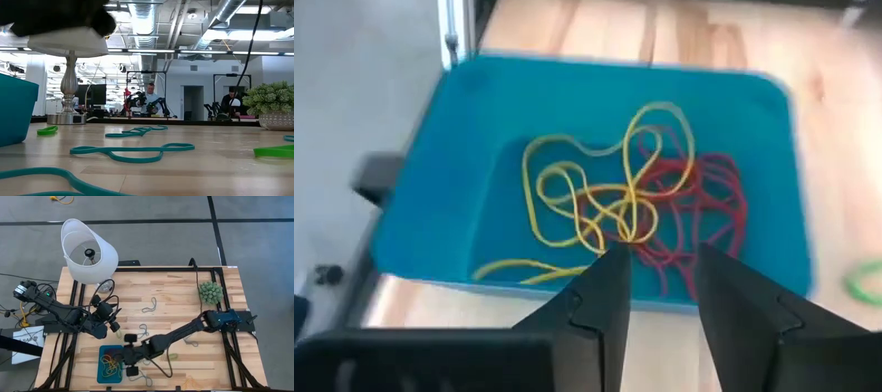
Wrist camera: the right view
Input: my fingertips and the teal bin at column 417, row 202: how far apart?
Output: 0.124 meters
